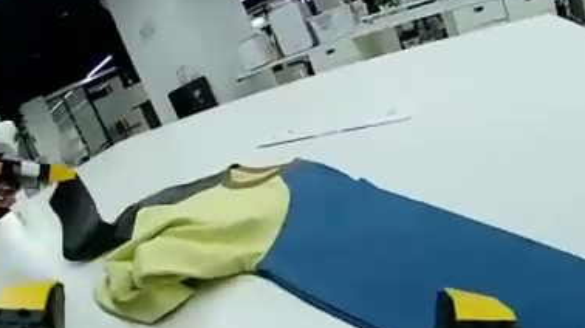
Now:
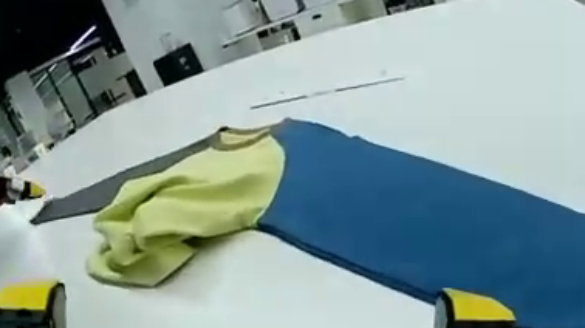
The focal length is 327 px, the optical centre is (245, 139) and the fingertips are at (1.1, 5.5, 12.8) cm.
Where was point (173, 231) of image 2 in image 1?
[171, 272]
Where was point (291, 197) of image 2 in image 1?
[292, 242]
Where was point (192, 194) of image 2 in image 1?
[194, 235]
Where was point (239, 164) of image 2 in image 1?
[243, 206]
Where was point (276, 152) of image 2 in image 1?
[282, 194]
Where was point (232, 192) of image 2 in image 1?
[234, 235]
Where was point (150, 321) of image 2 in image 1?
out of view
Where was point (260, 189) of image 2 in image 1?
[261, 233]
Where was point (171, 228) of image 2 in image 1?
[169, 268]
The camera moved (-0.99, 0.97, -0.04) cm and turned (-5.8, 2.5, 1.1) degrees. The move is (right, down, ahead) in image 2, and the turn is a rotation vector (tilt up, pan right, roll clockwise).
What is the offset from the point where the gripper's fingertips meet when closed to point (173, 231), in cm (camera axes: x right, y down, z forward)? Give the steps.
Same point in image 1: (171, 272)
Lens distortion: too large to triangulate
Depth ≈ 26.2 cm
Right of the camera ≈ -6.0 cm
Down from the camera ≈ 7.7 cm
From the fingertips = (right, down, depth) - fingertips = (-6.0, 7.7, 26.2) - (1.1, 5.5, 12.8) = (-7.1, 2.2, 13.4) cm
Between the fingers? no
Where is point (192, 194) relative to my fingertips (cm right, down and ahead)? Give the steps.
Same point in image 1: (194, 235)
Lens distortion: small
Corrected for the turn = (194, 235) rotated by (5.8, -2.5, -1.1) degrees = (182, 202)
Shift in x = 182 - 192 = -10 px
Pixels from centre = 182 - 245 = -63 px
Depth = (focal length * move right - pixels from centre * move ahead) / shift = (327 * (-0.99) - (-63) * (-0.04)) / (-10) = (-323.73 - 2.52) / (-10) = -326.25 / (-10) = 32.6 cm
Right of the camera = (x - centre x) * depth / focal length = (192 - 245) * 32.6 / 327 = -5.3 cm
Down from the camera = (y - centre y) * depth / focal length = (194 - 139) * 32.6 / 327 = 5.5 cm
From the fingertips = (right, down, depth) - fingertips = (-5.3, 5.5, 32.6) - (1.1, 5.5, 12.8) = (-6.4, 0.0, 19.8) cm
Between the fingers? no
